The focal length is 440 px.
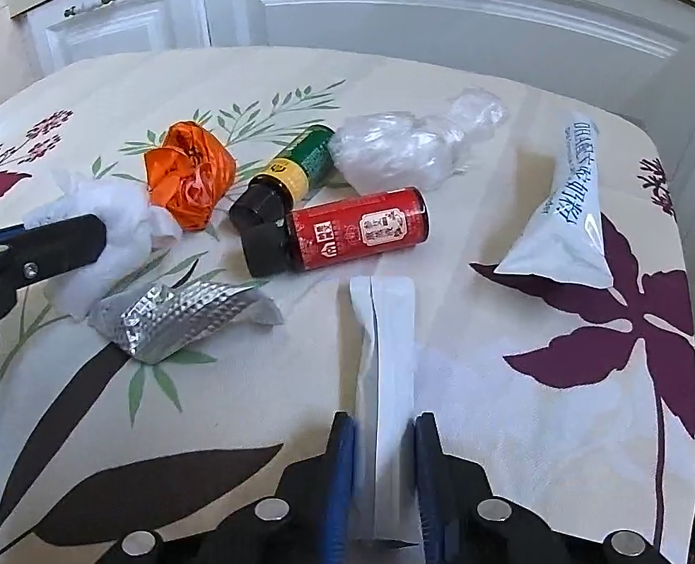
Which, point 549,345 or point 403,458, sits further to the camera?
point 549,345

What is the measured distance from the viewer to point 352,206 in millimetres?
162

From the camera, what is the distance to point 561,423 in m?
0.12

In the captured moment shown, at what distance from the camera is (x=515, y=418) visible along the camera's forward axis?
0.405 ft

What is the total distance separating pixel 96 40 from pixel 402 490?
2.614ft

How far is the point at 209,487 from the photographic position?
113 millimetres

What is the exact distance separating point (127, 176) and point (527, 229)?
22.0cm

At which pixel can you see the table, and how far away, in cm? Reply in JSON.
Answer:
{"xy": [102, 465], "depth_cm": 11.7}

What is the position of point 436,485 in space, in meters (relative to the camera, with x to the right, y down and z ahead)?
(0.018, 0.043, 0.084)

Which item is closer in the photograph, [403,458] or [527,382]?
[403,458]

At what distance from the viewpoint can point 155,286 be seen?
150 mm

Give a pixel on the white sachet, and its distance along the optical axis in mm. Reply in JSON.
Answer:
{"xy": [384, 352], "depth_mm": 133}

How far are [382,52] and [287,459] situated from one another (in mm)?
579

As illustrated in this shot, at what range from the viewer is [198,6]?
0.53 meters

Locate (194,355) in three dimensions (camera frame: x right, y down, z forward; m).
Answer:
(-0.055, 0.025, 0.146)

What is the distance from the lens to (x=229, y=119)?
0.27 m

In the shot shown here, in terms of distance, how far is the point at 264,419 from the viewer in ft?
0.42

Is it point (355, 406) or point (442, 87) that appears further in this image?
point (442, 87)

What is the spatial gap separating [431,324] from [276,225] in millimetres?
67
